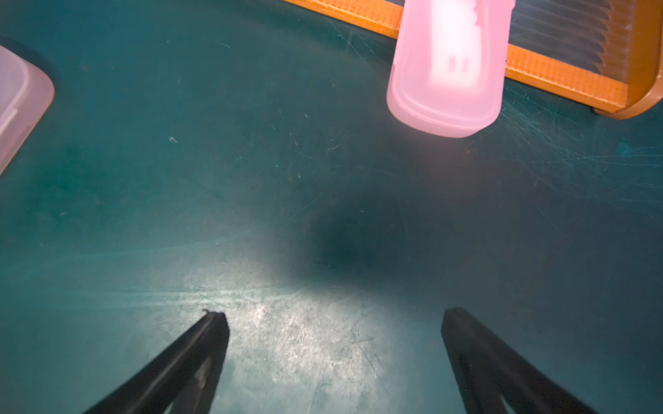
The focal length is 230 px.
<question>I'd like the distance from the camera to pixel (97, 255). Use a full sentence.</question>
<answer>From the viewpoint of this photo, pixel (97, 255) is 6.6 in away.</answer>
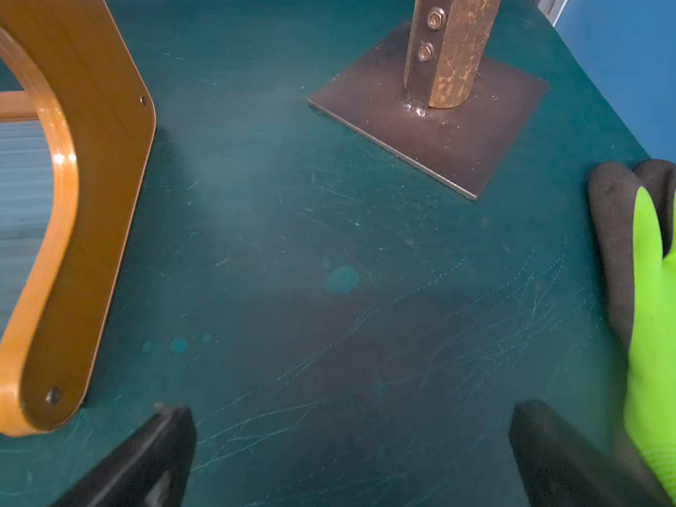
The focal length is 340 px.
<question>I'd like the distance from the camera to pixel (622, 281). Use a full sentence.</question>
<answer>From the viewpoint of this photo, pixel (622, 281) is 7.2 in away.</answer>
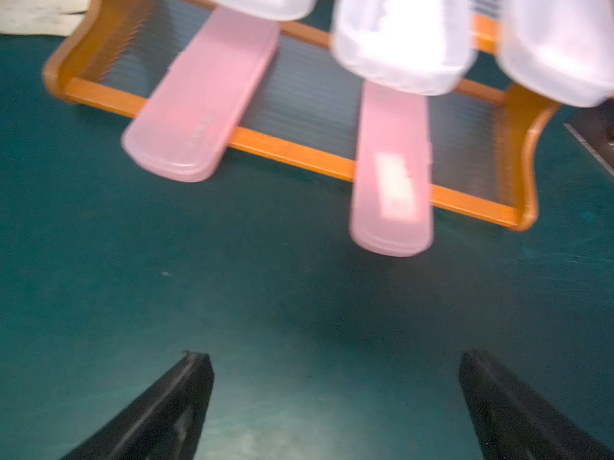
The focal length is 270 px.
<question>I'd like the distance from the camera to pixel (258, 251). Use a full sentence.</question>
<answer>From the viewpoint of this photo, pixel (258, 251) is 10.5 in away.</answer>
